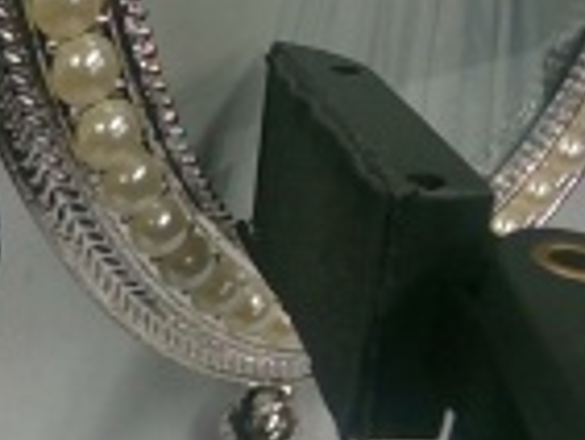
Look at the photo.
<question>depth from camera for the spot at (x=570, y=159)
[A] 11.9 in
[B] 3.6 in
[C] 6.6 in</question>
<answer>[C] 6.6 in</answer>
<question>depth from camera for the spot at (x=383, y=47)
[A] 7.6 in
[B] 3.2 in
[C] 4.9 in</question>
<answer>[C] 4.9 in</answer>
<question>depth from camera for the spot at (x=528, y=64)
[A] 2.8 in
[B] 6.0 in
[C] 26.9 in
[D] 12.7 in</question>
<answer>[B] 6.0 in</answer>
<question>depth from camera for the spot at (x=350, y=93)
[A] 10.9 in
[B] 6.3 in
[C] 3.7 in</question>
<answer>[C] 3.7 in</answer>
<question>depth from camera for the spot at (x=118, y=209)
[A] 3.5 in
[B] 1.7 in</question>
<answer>[A] 3.5 in</answer>
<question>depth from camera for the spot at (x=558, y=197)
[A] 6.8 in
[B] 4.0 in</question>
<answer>[A] 6.8 in</answer>
